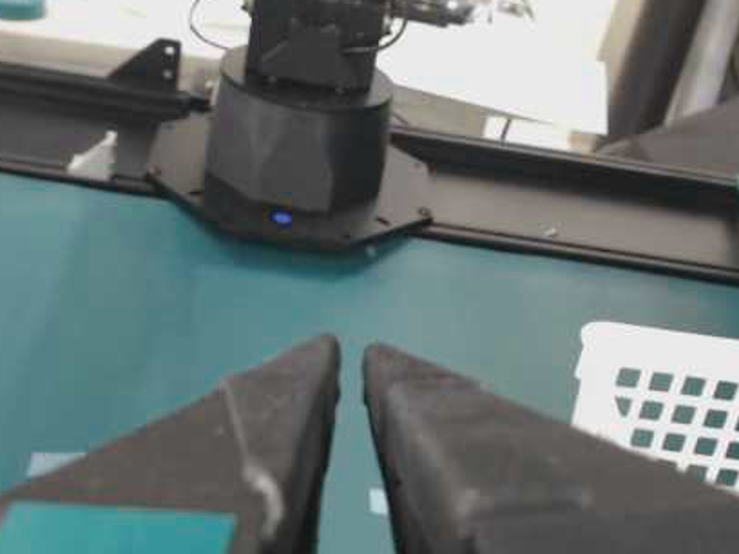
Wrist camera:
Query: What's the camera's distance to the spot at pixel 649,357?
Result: 52.6 cm
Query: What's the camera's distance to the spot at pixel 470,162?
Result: 93.9 cm
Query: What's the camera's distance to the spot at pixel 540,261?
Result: 83.1 cm
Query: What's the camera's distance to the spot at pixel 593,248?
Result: 84.9 cm
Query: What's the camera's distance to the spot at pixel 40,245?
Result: 72.9 cm
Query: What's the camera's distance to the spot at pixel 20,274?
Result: 69.6 cm
